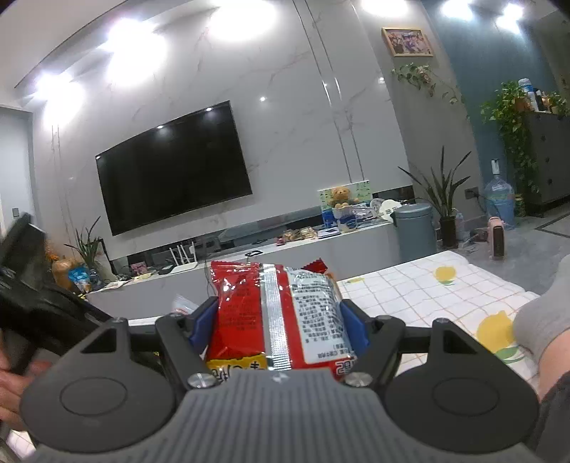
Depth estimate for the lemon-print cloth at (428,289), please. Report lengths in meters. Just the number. 0.51
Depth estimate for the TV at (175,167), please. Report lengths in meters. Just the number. 1.77
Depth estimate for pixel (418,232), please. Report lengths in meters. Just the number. 1.45
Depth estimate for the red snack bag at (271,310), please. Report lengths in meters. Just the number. 0.12
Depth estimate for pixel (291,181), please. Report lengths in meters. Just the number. 1.89
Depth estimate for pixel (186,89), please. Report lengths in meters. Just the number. 1.74
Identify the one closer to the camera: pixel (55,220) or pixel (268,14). pixel (268,14)
